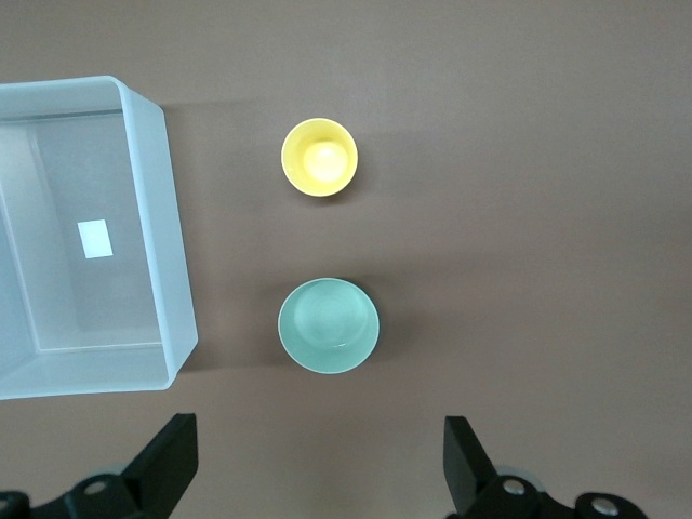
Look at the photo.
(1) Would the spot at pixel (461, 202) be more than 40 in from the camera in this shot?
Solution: no
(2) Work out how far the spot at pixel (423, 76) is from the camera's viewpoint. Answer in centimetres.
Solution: approximately 47.8 cm
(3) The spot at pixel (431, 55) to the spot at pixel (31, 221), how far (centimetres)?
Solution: approximately 52.5 cm
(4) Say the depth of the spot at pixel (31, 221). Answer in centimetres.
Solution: approximately 51.8 cm
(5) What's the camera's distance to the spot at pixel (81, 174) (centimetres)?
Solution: approximately 50.6 cm
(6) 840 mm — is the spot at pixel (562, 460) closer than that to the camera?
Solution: yes
